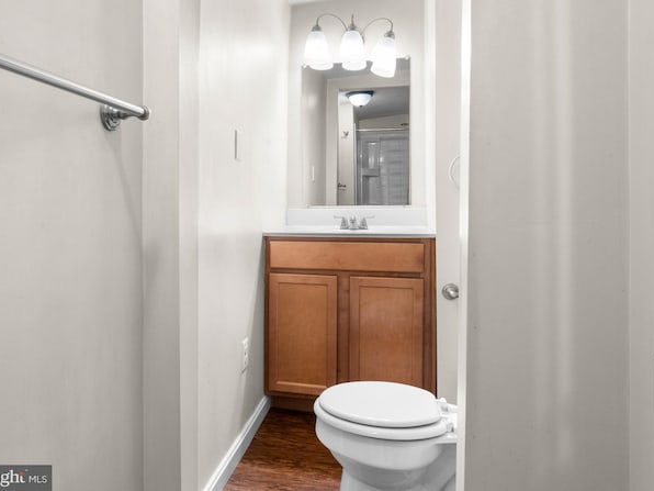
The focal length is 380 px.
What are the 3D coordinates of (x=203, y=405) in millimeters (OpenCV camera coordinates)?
(-363, 471, 1114)

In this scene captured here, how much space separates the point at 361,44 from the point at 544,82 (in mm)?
1828

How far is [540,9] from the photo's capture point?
23.8 inches

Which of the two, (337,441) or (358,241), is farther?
(358,241)

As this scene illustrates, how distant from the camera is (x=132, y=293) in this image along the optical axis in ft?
3.06

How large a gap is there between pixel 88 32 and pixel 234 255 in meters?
0.80

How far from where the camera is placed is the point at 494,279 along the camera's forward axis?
2.05ft

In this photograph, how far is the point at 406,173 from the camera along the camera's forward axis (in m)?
2.28

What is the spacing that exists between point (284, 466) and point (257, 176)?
1.18m

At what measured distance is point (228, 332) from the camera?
4.42ft

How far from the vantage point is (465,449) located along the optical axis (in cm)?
62

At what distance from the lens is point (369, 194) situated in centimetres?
231

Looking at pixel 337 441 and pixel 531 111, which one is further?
pixel 337 441

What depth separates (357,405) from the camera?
3.21ft

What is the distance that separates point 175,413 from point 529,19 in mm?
1113

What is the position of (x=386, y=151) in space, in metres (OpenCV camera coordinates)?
(0.36, -0.57, 2.31)

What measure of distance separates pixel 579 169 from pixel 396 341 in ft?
4.01

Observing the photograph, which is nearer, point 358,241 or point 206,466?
point 206,466

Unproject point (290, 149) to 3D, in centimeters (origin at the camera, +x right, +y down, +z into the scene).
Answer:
(-23, -60, 238)

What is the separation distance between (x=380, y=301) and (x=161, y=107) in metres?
1.18

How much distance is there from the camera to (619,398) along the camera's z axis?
1.94 feet

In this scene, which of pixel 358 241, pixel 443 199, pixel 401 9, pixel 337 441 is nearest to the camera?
pixel 337 441

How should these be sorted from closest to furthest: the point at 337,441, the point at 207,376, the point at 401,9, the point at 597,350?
the point at 597,350 → the point at 337,441 → the point at 207,376 → the point at 401,9
